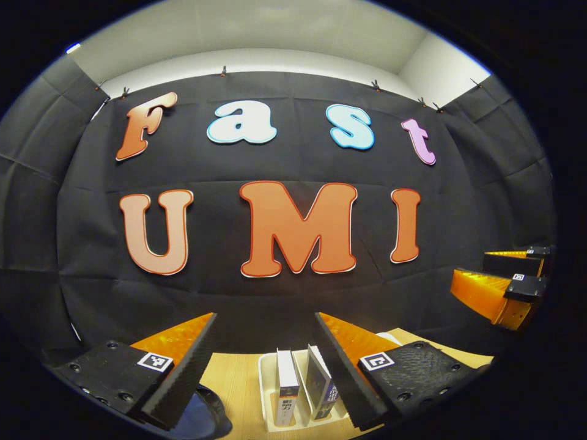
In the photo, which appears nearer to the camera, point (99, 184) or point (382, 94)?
point (99, 184)

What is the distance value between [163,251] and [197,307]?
0.248 metres

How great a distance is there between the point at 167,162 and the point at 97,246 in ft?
1.585

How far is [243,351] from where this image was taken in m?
0.570

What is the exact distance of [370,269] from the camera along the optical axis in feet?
2.064

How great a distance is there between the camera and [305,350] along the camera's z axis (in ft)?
1.263

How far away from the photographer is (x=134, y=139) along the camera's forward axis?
1.732 feet

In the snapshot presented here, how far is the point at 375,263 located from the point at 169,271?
70.3 cm

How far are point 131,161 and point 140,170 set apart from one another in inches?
3.03

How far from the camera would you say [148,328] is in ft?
1.654

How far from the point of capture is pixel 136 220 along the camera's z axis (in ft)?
1.708

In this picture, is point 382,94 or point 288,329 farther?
point 382,94

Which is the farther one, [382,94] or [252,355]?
[382,94]

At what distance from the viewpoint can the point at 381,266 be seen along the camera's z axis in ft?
2.048

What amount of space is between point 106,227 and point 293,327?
2.727 ft

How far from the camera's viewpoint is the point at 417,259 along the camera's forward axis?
66.2 cm

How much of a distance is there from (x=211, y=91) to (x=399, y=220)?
940mm

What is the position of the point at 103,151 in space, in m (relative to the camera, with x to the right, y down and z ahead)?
(-0.804, -0.357, 0.491)

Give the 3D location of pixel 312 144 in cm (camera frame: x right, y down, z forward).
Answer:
(7.4, -29.4, 62.8)

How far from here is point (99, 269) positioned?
45.5cm

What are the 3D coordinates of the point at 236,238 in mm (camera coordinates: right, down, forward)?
(-170, 62, 563)
